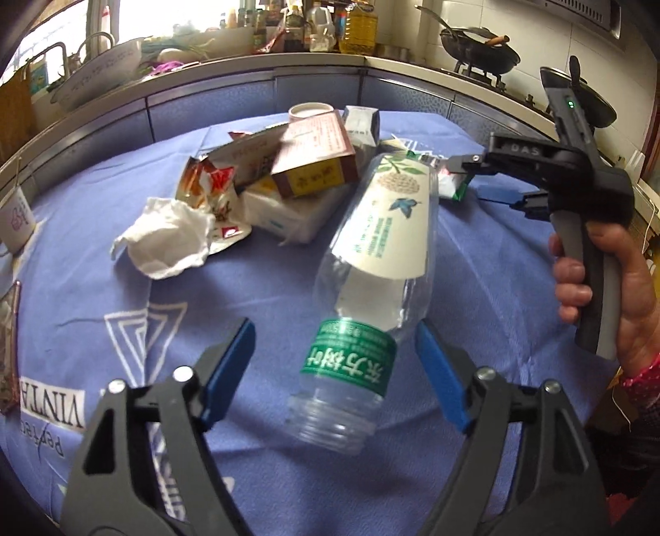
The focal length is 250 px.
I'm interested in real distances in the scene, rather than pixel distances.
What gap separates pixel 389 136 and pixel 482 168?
0.19 meters

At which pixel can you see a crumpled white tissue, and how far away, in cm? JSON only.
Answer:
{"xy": [165, 239], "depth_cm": 16.2}

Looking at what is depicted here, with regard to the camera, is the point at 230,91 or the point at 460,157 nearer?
the point at 460,157

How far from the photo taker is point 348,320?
10.3 centimetres

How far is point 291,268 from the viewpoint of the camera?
0.605ft

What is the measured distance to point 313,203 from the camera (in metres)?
0.18

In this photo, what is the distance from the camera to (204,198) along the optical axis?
0.684 feet

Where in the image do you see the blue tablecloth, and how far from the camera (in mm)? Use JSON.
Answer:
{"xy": [268, 305], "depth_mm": 164}

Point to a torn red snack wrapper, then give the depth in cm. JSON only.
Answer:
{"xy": [210, 186], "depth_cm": 20.0}

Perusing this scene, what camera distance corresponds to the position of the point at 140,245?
0.484ft

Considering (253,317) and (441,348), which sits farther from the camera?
(253,317)

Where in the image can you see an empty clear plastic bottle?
(371, 272)

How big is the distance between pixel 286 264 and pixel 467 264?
0.15 m

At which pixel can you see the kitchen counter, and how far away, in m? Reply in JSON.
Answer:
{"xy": [248, 70], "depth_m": 0.537}

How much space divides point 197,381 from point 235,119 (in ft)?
2.47

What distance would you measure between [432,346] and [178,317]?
0.516ft

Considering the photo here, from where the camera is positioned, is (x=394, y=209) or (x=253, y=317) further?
(x=253, y=317)

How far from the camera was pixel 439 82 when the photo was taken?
0.58 meters

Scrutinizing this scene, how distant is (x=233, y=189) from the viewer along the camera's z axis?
200 millimetres

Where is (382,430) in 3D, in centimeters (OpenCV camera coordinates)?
(2.7, 9.4, 11.7)

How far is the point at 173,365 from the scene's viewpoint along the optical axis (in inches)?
4.98

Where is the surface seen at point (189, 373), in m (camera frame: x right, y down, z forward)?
(-0.046, 0.036, 0.065)
